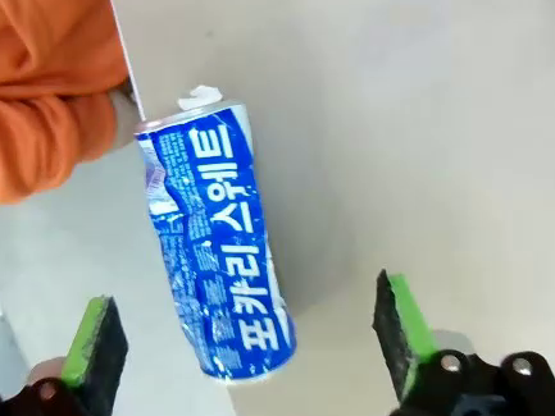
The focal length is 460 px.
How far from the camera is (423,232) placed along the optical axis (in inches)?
9.07

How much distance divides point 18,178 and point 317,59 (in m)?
0.234

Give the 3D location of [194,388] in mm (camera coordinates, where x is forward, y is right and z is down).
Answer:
(1324, -240, 550)

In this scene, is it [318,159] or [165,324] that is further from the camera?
[165,324]

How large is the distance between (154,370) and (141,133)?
128.8 cm

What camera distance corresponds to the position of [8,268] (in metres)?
1.299

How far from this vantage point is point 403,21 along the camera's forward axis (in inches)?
8.11

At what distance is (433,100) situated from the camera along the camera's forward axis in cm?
21.4

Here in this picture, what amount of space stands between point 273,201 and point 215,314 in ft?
0.211

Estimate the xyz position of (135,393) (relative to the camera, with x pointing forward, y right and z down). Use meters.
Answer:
(1.359, -0.438, 0.600)

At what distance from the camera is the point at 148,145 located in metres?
0.190

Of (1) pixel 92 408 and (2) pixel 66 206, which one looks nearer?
(1) pixel 92 408

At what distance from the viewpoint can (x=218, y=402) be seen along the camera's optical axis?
4.361 feet

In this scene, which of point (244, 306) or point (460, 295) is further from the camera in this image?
point (460, 295)

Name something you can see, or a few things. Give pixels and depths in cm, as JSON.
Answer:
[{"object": "blue can", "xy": [215, 246], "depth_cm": 20.1}]

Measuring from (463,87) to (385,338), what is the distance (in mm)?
137

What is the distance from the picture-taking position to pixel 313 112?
0.222 m

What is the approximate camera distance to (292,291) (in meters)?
0.246
